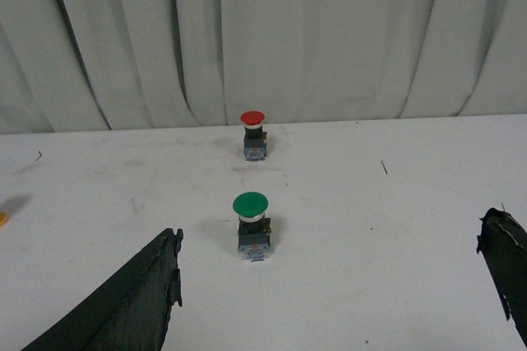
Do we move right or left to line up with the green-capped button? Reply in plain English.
Aligning the TCP with the green-capped button requires a shift to the left.

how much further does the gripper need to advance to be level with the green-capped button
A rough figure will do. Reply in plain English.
For the fingertips to be even with the green-capped button, the arm must advance 240 mm.

